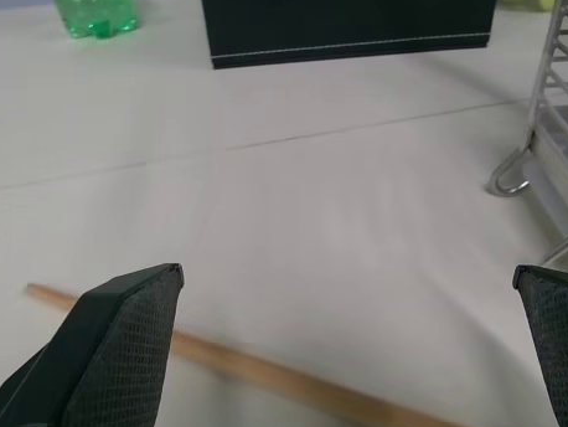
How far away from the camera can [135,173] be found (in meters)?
0.24

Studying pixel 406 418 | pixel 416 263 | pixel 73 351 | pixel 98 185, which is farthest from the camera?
pixel 98 185

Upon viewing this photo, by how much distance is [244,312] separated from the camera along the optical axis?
0.513 ft

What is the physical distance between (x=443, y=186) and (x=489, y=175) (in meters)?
0.02

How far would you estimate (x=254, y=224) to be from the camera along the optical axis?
196 millimetres

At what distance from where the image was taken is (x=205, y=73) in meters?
0.35

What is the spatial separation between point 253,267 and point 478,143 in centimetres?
13.3

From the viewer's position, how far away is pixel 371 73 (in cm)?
32.2

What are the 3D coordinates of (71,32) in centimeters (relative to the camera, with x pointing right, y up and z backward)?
(-18.6, 15.8, -44.6)

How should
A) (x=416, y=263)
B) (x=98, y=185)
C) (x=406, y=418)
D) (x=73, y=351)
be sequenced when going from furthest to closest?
(x=98, y=185)
(x=416, y=263)
(x=406, y=418)
(x=73, y=351)

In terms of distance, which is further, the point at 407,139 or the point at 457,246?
the point at 407,139

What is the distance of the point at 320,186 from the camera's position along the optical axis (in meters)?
0.22

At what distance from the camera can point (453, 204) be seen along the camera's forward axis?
0.20m

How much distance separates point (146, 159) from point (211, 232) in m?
0.07

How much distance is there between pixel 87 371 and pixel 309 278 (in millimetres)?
111

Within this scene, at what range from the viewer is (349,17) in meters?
0.34

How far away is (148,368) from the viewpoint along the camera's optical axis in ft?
0.27

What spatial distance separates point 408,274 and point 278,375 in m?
0.06

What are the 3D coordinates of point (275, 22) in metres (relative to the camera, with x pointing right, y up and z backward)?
(-0.005, 0.127, -0.336)

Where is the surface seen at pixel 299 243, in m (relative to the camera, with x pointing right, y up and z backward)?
(0.006, -0.012, -0.185)

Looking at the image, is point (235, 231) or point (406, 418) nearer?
point (406, 418)

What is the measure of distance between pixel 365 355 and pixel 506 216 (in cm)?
9.0
